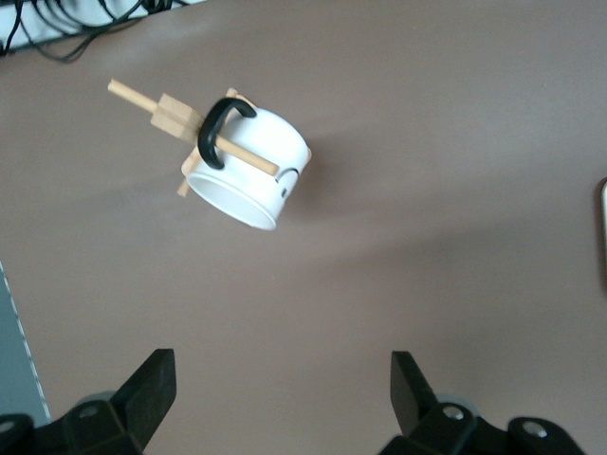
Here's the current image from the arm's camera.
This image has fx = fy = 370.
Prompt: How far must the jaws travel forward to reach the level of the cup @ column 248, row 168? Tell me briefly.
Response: The cup @ column 248, row 168: 163 millimeters.

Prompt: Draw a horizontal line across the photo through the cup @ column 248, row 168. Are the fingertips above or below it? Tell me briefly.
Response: The fingertips appear below the cup @ column 248, row 168 in the photo.

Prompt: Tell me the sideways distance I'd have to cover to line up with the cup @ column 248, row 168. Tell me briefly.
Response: Close to 41 millimeters left.

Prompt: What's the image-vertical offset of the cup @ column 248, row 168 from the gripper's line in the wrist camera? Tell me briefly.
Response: Roughly 103 millimeters up.

